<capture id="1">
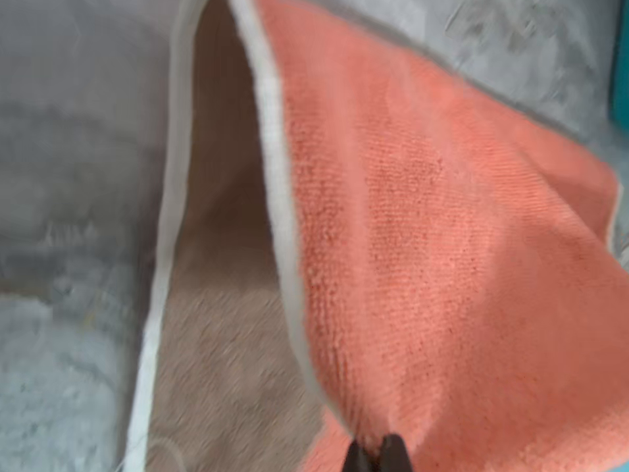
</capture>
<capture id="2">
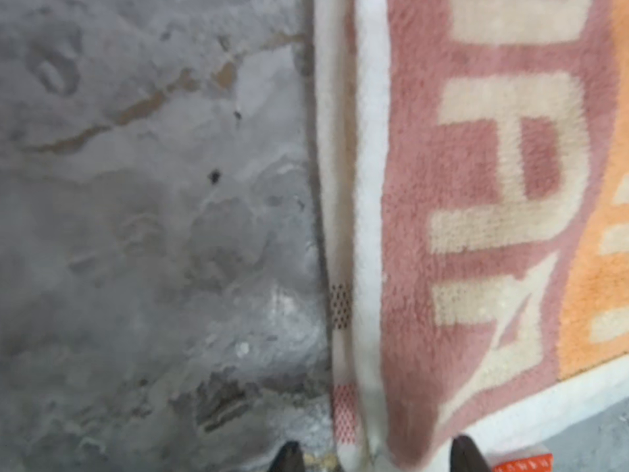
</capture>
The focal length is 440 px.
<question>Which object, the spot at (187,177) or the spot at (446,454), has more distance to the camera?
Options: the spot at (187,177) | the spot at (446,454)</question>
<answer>the spot at (446,454)</answer>
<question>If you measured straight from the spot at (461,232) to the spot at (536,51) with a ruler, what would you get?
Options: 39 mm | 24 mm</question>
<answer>39 mm</answer>
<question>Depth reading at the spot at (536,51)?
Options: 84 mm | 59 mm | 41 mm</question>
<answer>84 mm</answer>
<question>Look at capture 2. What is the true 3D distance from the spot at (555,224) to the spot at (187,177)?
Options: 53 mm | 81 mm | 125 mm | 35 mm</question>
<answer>81 mm</answer>
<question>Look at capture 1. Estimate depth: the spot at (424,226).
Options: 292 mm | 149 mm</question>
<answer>149 mm</answer>
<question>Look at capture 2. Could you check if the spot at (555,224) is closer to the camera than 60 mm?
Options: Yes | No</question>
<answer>No</answer>
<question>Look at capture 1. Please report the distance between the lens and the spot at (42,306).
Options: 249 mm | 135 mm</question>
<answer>135 mm</answer>
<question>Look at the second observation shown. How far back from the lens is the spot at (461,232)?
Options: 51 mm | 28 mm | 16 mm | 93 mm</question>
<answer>93 mm</answer>
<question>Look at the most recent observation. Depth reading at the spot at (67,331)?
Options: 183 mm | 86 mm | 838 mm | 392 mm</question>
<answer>86 mm</answer>
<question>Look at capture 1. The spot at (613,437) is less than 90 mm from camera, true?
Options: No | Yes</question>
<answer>No</answer>
